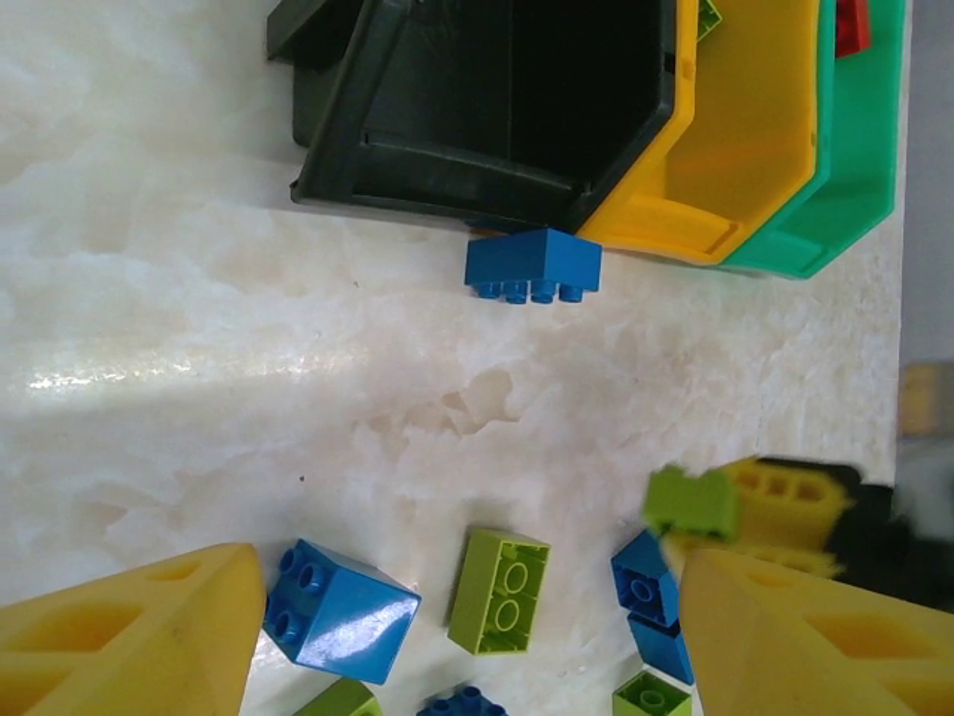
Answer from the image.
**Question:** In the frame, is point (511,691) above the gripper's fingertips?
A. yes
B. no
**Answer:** B.

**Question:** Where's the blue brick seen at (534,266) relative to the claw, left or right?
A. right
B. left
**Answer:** A.

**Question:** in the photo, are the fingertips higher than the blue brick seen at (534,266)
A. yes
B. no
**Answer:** B.

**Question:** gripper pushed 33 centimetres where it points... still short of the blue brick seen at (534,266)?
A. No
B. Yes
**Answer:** A.

